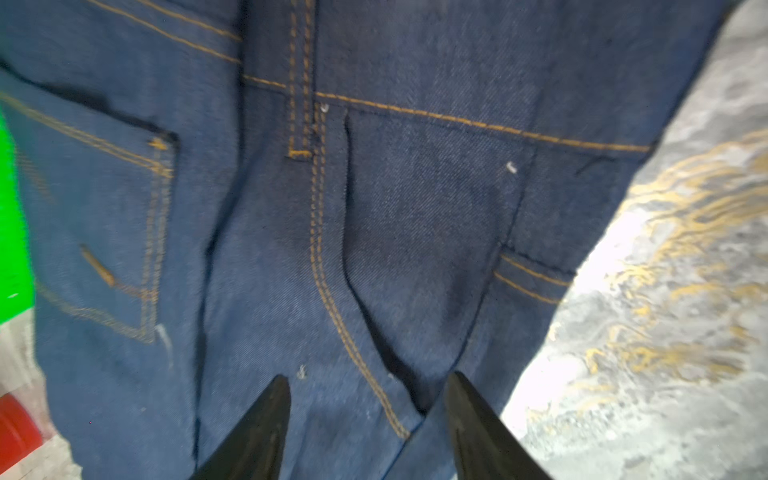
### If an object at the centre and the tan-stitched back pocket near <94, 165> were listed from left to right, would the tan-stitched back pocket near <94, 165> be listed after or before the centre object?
before

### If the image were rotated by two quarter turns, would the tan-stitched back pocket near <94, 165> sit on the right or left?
right

